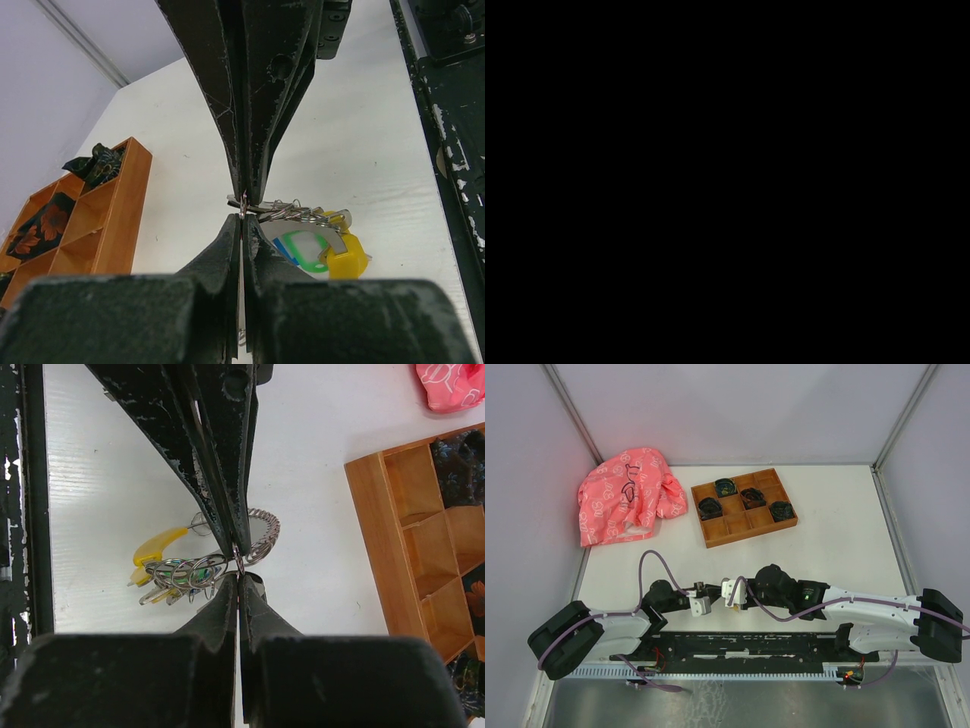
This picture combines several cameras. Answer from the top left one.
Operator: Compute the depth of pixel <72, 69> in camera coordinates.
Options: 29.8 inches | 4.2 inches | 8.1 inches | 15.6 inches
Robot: 29.8 inches
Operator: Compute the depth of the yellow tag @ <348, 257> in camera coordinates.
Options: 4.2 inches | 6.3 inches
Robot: 6.3 inches
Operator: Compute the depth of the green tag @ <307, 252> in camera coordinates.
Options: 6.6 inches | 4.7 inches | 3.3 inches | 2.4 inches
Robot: 6.6 inches
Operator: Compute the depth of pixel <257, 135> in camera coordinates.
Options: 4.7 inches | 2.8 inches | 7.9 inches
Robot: 4.7 inches
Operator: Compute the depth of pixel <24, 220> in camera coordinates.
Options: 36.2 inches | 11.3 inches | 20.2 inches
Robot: 20.2 inches
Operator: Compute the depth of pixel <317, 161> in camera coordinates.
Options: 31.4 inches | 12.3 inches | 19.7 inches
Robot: 12.3 inches
